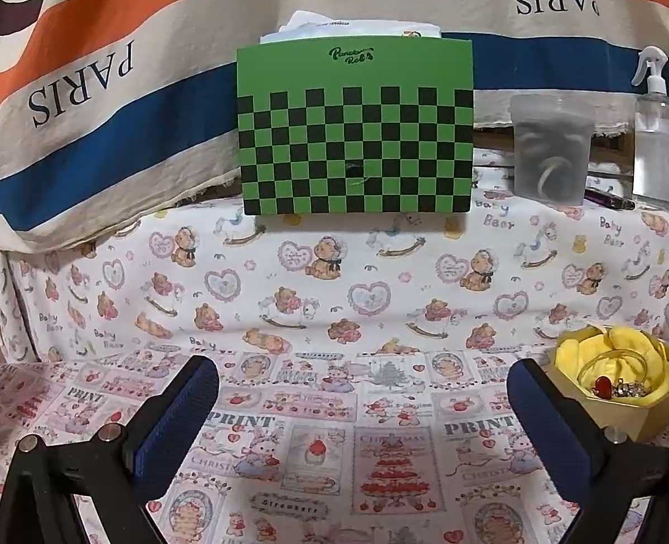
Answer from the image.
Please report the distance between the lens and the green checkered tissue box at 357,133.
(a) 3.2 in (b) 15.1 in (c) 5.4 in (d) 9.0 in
d
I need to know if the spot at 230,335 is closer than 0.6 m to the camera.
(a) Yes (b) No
a
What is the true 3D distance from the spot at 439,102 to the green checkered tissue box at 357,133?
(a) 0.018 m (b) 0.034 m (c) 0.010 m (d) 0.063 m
d
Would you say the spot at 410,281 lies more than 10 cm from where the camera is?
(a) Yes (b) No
a
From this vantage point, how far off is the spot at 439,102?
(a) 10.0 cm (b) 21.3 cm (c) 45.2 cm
b
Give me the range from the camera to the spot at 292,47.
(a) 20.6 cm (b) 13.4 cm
a
